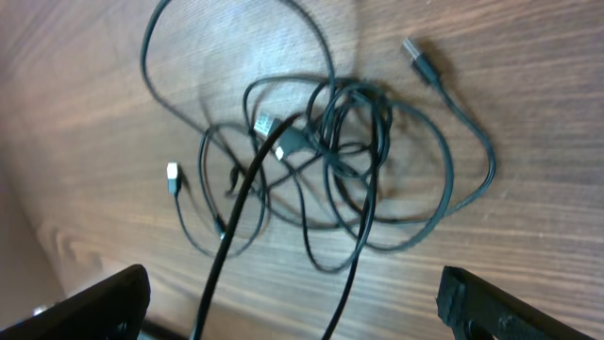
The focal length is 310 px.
Question: Which way is the small plug at (175, 178) from the fingertips, left or right, and how far?
A) right by 139 millimetres B) left by 139 millimetres
Answer: B

Question: How far does the camera sit from the small plug at (175, 178)?
A) 702 millimetres B) 339 millimetres
Answer: B

